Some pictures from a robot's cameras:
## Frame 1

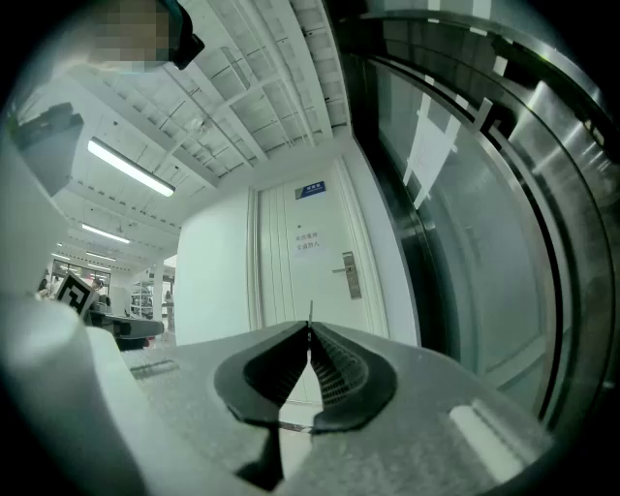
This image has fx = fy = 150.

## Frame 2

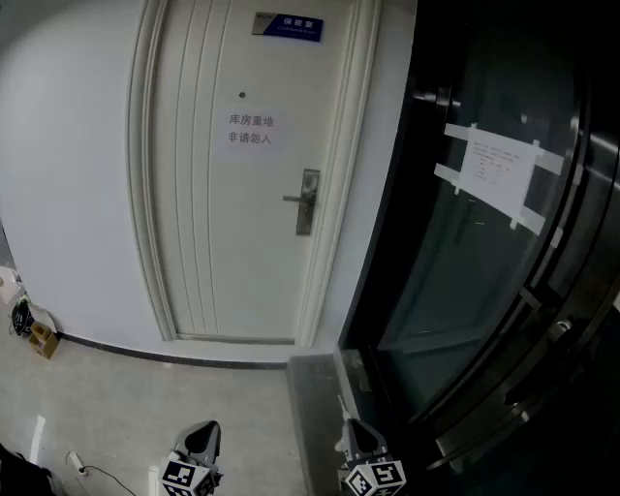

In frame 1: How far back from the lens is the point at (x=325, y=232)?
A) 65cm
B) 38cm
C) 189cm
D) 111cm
D
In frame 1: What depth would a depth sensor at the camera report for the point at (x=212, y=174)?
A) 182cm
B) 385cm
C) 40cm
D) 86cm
A
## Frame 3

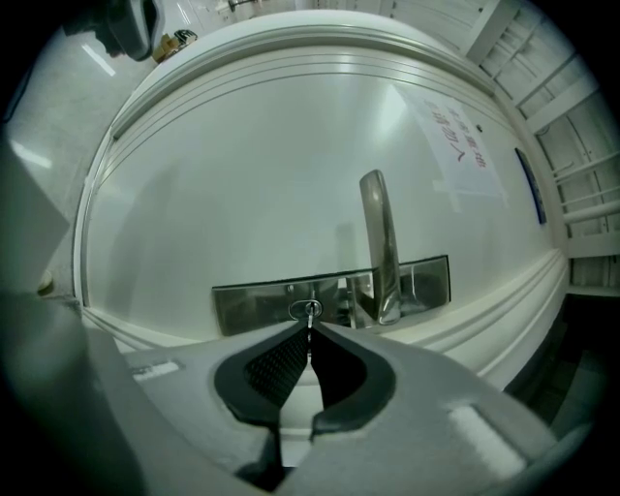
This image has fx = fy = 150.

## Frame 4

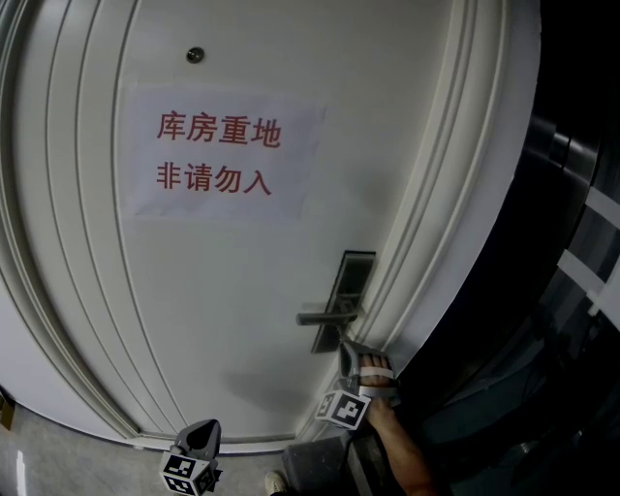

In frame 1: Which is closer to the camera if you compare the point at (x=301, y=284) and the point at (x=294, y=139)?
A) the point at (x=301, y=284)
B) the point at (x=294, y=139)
A
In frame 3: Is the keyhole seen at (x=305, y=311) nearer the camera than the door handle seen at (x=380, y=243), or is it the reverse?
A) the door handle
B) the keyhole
A
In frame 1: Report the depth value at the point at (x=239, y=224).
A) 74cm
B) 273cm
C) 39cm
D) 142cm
D
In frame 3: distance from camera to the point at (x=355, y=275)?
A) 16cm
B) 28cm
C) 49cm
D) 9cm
A
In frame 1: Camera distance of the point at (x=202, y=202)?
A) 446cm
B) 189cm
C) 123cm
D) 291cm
B
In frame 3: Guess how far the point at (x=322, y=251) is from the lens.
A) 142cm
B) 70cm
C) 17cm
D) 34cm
C
